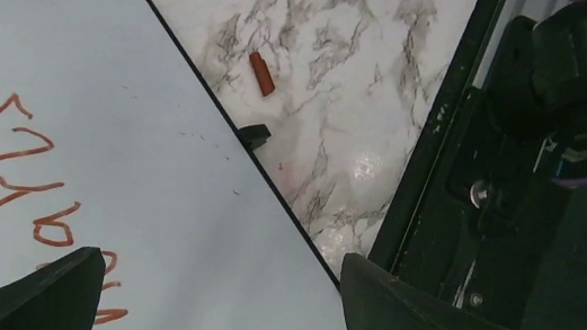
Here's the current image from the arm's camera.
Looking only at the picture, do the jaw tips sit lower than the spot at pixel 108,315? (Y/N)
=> N
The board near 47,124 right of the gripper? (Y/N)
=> N
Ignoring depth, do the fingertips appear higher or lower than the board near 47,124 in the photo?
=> lower
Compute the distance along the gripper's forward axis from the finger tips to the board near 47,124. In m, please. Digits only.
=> 0.157
